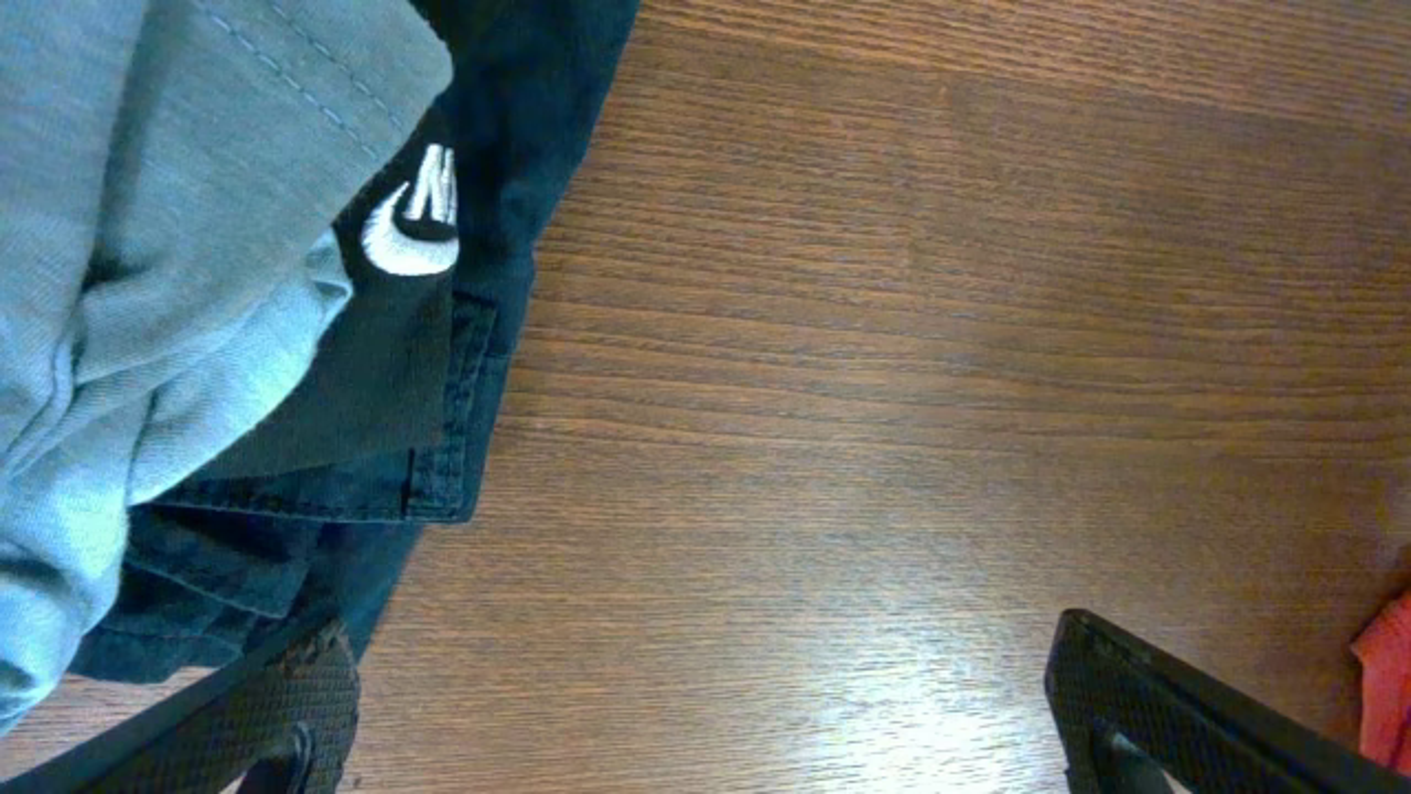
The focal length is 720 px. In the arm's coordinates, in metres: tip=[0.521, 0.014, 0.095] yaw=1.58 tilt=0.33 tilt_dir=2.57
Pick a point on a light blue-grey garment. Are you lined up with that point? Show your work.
Light blue-grey garment: pixel (208, 117)
Spot straight below the gripper: (631, 454)
Error right in the picture ~ -0.059 m
Error up in the picture ~ 0.068 m
Picture right, in the arm's axes = (cos(yaw), sin(yaw)) = (cos(1.58), sin(1.58)) = (-0.009, 1.000)
Picture up, in the arm's axes = (-sin(yaw), cos(yaw)) = (-1.000, -0.009)
Move = error right * picture right + error up * picture up = -0.059 * (-0.009, 1.000) + 0.068 * (-1.000, -0.009) = (-0.067, -0.060) m
Target = tip + move = (0.521, 0.014) + (-0.067, -0.060) = (0.454, -0.046) m
Length of the move = sqrt((-0.067)**2 + (-0.060)**2) = 0.090 m
Lined up (within 0.02 m)? 0.090 >= 0.02, so no
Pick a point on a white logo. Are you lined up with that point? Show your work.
White logo: pixel (404, 254)
Spot straight below the gripper: (631, 454)
Error right in the picture ~ -0.046 m
Error up in the picture ~ 0.051 m
Picture right, in the arm's axes = (cos(yaw), sin(yaw)) = (cos(1.58), sin(1.58)) = (-0.009, 1.000)
Picture up, in the arm's axes = (-sin(yaw), cos(yaw)) = (-1.000, -0.009)
Move = error right * picture right + error up * picture up = -0.046 * (-0.009, 1.000) + 0.051 * (-1.000, -0.009) = (-0.051, -0.046) m
Target = tip + move = (0.521, 0.014) + (-0.051, -0.046) = (0.470, -0.032) m
Length of the move = sqrt((-0.051)**2 + (-0.046)**2) = 0.069 m
Lined up (within 0.02 m)? 0.069 >= 0.02, so no
